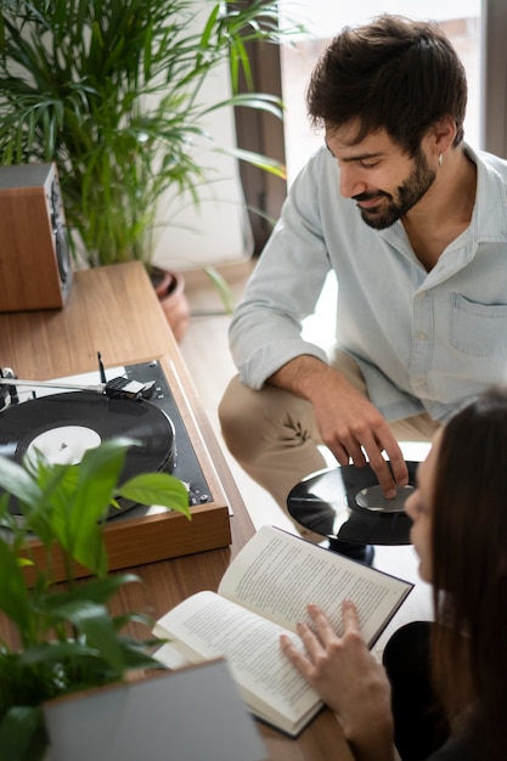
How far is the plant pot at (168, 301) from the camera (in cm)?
258.6
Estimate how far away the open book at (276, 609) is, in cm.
104.3
